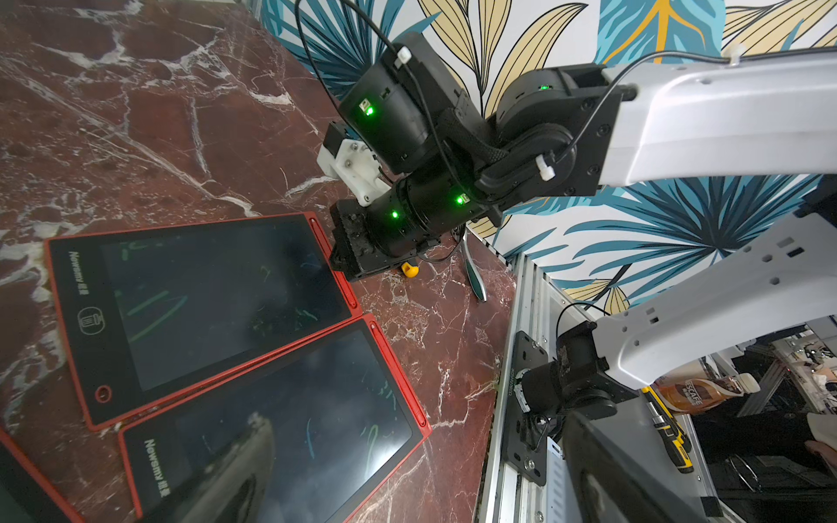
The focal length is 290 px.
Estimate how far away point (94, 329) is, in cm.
21.4
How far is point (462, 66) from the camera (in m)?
0.510
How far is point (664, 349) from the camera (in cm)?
28.3
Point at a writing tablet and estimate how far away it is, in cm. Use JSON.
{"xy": [178, 303], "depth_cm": 25.1}
